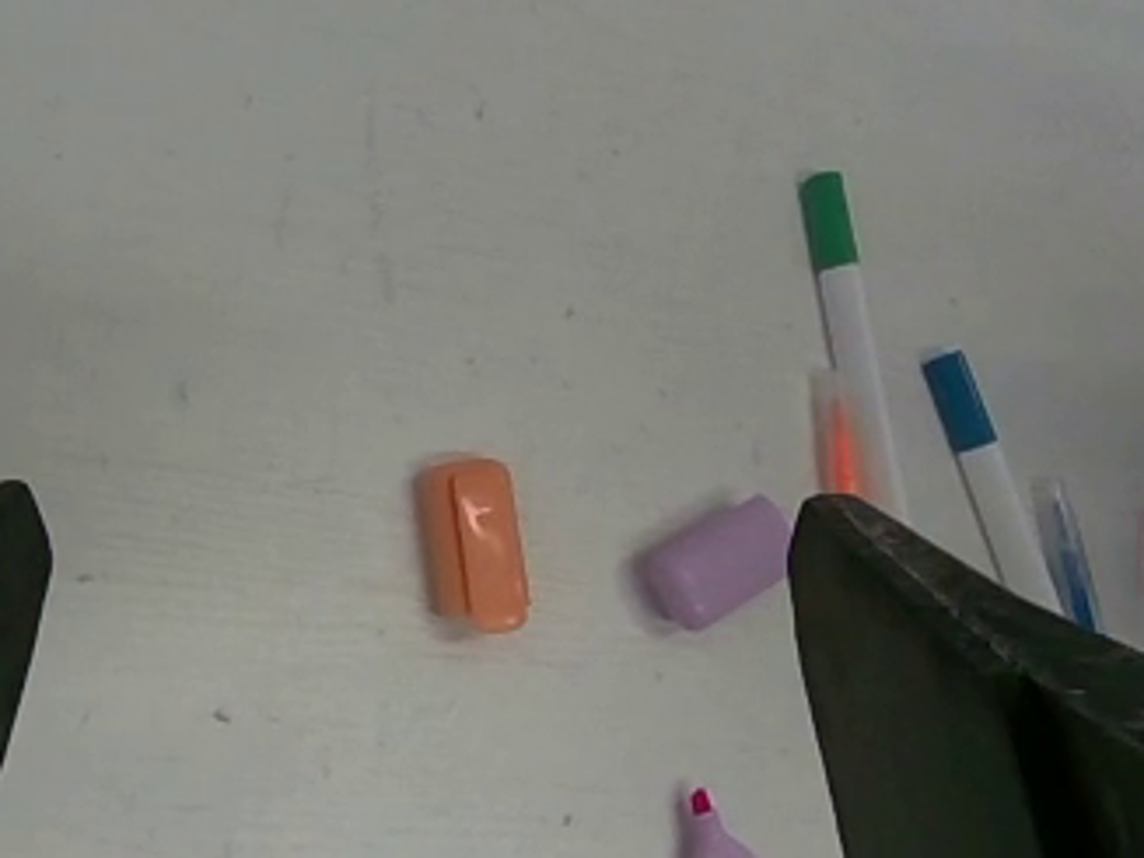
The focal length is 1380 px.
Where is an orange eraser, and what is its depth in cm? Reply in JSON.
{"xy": [474, 544], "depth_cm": 35.2}
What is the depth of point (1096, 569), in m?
0.432
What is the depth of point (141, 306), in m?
0.352
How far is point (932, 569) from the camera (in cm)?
11.5
